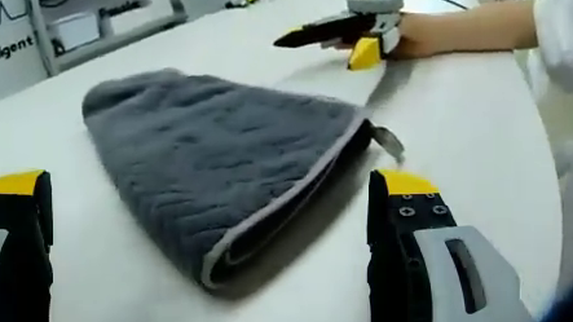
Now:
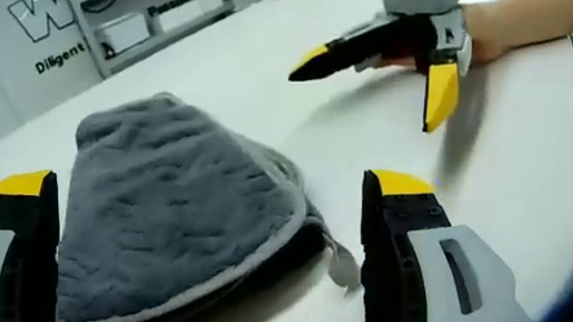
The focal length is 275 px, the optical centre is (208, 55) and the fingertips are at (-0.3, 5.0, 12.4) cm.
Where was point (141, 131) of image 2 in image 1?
[170, 91]
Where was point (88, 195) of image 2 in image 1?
[122, 150]
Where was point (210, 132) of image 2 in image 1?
[242, 88]
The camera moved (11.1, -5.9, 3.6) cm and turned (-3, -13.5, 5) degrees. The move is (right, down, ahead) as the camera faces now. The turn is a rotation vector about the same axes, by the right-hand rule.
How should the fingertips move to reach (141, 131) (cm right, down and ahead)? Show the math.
In image 1: (170, 91)
Lens distortion: small
With the camera's turn undone = (170, 91) rotated by (3, 13.5, -5) degrees = (238, 77)
Disparity in x = 238 - 141 = 97 px
Pixels from centre = 238 - 208 = 30 px
Depth = (focal length · move right - pixels from centre · move ahead) / disparity = (275 · 11.1 - 30 · 3.6) / 97 = (3052.5 - 108) / 97 = 2944.5 / 97 = 30.4 cm
Right of the camera ≈ -7.8 cm
Down from the camera ≈ 8.8 cm
From the fingertips = (right, down, depth) - fingertips = (-7.8, 8.8, 30.4) - (-0.3, 5.0, 12.4) = (-7.5, 3.8, 18.0) cm
Between the fingers? no
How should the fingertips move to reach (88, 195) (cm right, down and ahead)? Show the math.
In image 1: (122, 150)
Lens distortion: too large to triangulate
Depth by eye ≈ 22.1 cm
Right of the camera ≈ -11.6 cm
Down from the camera ≈ 13.5 cm
From the fingertips = (right, down, depth) - fingertips = (-11.6, 13.5, 22.1) - (-0.3, 5.0, 12.4) = (-11.3, 8.5, 9.7) cm
Between the fingers? no
